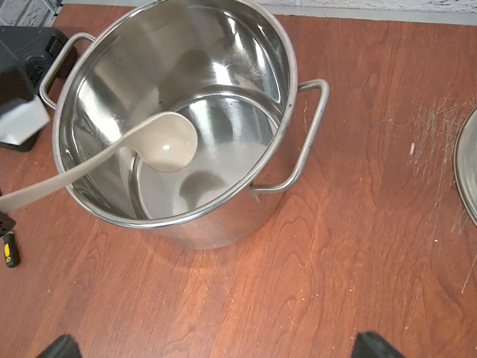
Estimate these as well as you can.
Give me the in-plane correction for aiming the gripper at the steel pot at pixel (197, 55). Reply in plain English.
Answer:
0.035 meters left and 0.062 meters up in the gripper's own frame.
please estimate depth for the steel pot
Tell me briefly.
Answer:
0.407 meters, roughly.
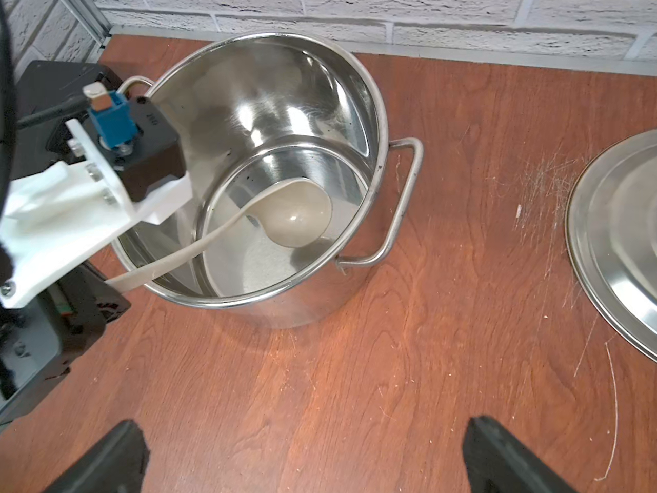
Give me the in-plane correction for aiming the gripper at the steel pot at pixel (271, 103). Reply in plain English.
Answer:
0.048 meters left and 0.042 meters up in the gripper's own frame.
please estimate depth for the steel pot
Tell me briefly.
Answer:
0.419 meters, roughly.
